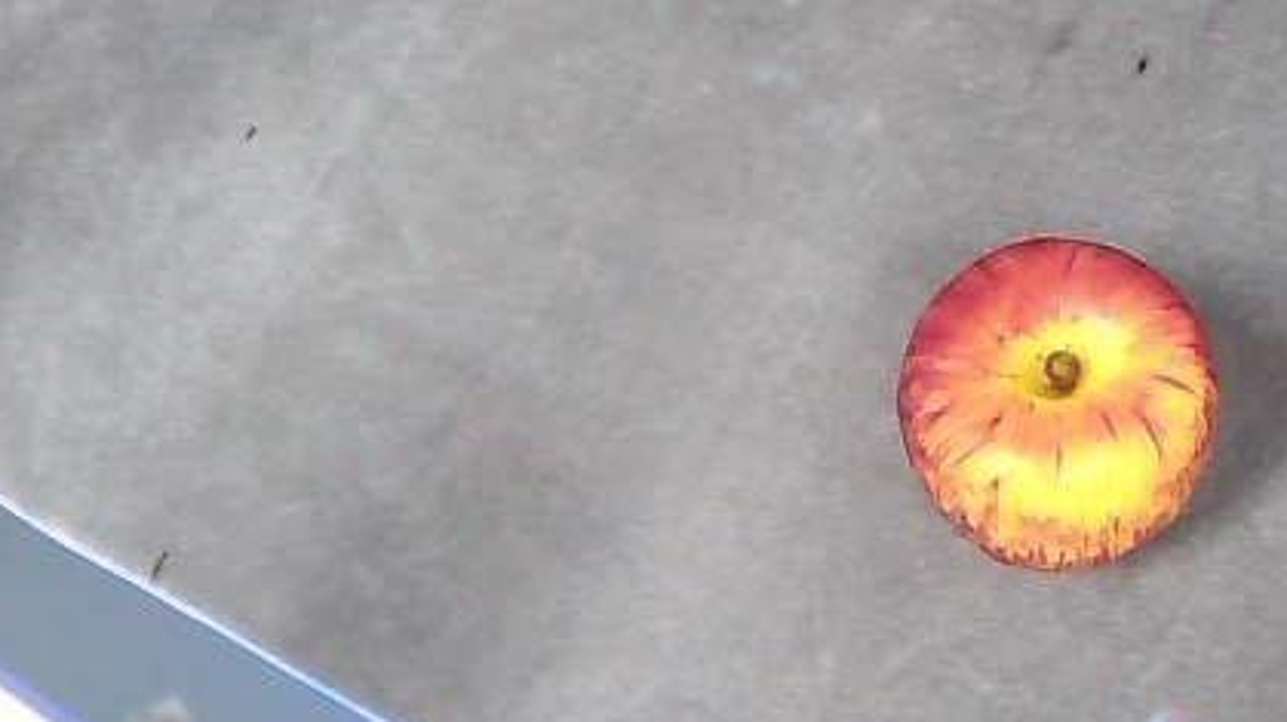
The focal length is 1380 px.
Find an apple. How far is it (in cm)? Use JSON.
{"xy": [1061, 391], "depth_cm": 29.9}
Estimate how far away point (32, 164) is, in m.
0.529
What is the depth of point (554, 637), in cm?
38.6
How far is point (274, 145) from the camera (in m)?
0.487
